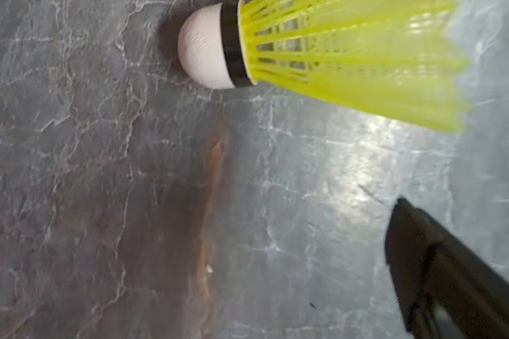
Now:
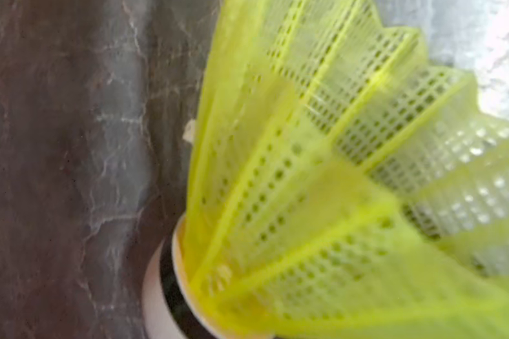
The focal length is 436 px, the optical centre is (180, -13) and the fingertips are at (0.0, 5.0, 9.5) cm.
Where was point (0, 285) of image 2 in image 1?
[54, 40]
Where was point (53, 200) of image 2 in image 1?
out of view
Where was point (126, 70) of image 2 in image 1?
out of view
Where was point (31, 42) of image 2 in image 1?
out of view
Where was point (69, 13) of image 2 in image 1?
out of view
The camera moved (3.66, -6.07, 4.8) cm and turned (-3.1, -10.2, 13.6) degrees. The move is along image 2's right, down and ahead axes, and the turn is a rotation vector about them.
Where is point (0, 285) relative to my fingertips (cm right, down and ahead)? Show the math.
Match in image 1: (54, 40)
Lens distortion: small
Corrected for the turn = (54, 40) rotated by (3.1, 10.2, -13.6) degrees = (147, 33)
Parallax in y = 33 − 285 = -252 px
Pixels from centre = 33 − (-13) = 46 px
Depth = (focal length × move down − pixels from centre × move ahead) ÷ parallax = (436 × (-6.07) − 46 × 4.8) ÷ (-252) = (-2646.52 − 220.8) ÷ (-252) = -2867.32 ÷ (-252) = 11.4 cm
Right of the camera ≈ -4.7 cm
Down from the camera ≈ 7.3 cm
Offset = (right, down, depth) − fingertips = (-4.7, 7.3, 11.4) − (0.0, 5.0, 9.5) = (-4.7, 2.3, 1.9) cm
Between the fingers? no
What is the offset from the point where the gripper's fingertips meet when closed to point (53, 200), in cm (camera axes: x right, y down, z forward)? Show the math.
Match in image 1: out of view, so can't triangulate
Estimated depth ≈ 11.6 cm
Right of the camera ≈ -3.4 cm
Down from the camera ≈ 5.3 cm
Offset = (right, down, depth) − fingertips = (-3.4, 5.3, 11.6) − (0.0, 5.0, 9.5) = (-3.4, 0.3, 2.1) cm
Between the fingers? no
